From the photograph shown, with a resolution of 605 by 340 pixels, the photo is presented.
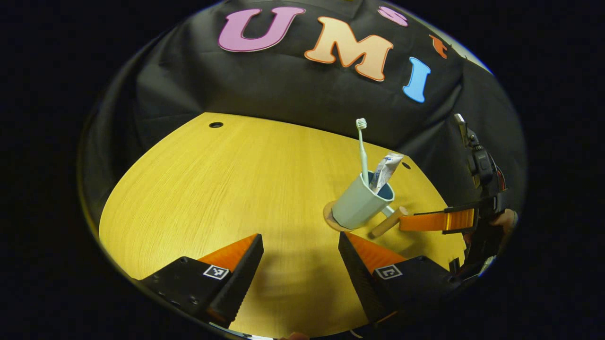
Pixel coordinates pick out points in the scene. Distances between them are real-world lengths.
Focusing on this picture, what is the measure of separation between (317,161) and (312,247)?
28.1 cm

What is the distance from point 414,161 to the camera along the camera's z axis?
77.9cm

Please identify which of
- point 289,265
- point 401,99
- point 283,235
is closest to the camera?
point 289,265

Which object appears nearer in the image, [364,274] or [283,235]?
[364,274]

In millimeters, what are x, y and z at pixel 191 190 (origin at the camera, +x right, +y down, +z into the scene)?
(-216, 38, 230)

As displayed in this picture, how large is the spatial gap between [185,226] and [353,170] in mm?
454

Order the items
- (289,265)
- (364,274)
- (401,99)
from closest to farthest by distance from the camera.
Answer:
(364,274), (289,265), (401,99)

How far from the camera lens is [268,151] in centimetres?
40.4

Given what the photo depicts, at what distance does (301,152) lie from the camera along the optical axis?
17.72 inches

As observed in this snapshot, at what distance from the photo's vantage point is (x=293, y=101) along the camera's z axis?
1.764 ft

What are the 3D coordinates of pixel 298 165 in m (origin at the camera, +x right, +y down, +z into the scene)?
(-0.014, -0.024, 0.391)

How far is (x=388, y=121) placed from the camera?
2.053ft

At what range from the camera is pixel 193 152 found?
0.313 m

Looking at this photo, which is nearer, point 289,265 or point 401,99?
point 289,265

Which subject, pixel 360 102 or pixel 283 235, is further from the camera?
pixel 360 102

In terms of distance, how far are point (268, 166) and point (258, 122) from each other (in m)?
0.308

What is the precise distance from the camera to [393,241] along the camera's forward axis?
250 millimetres

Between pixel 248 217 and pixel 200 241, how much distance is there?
0.314ft

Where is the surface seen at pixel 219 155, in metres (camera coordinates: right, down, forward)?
(-0.212, -0.050, 0.333)

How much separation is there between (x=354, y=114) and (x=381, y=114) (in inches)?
5.81

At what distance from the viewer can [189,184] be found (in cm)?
23.8

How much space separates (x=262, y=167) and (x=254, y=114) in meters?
0.355

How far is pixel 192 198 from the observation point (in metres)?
0.219
